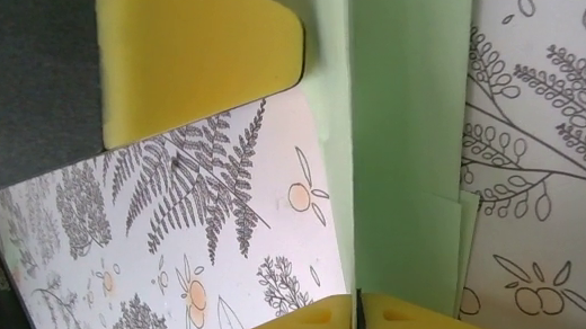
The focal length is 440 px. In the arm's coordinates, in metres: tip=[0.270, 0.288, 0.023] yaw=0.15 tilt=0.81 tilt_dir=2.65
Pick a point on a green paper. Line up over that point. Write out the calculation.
Green paper: pixel (410, 100)
Spot straight below the gripper: (390, 297)
Error right in the picture ≈ 0.009 m
Error up in the picture ≈ 0.044 m
Picture right, in the arm's axes = (cos(yaw), sin(yaw)) = (cos(0.15), sin(0.15)) = (0.989, 0.149)
Picture up, in the arm's axes = (-sin(yaw), cos(yaw)) = (-0.149, 0.989)
Move = error right × picture right + error up × picture up = 0.009 × (0.989, 0.149) + 0.044 × (-0.149, 0.989) = (0.002, 0.045) m
Goal = tip + move = (0.270, 0.288) + (0.002, 0.045) = (0.272, 0.333) m
Length of the move = √(0.002² + 0.045²) = 0.045 m
Lined up to begin with (within 0.02 m)? 0.045 ≥ 0.02, so no
